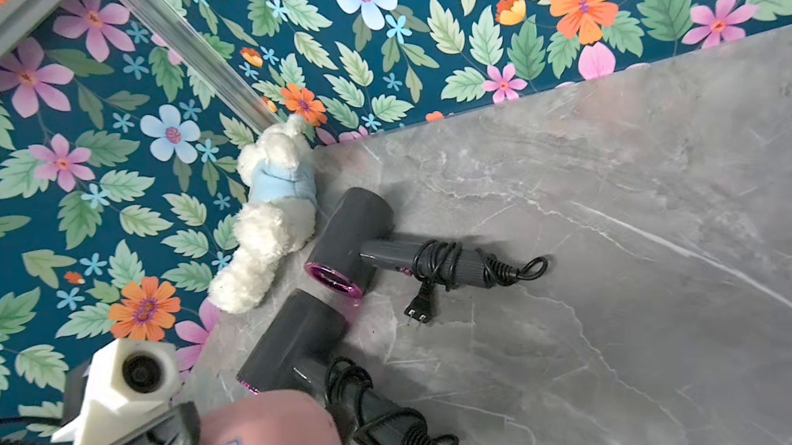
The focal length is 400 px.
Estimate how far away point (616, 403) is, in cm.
30.0
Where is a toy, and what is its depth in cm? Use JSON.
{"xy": [277, 217], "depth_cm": 48.6}
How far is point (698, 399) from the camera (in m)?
0.276
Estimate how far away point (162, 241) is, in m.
0.663
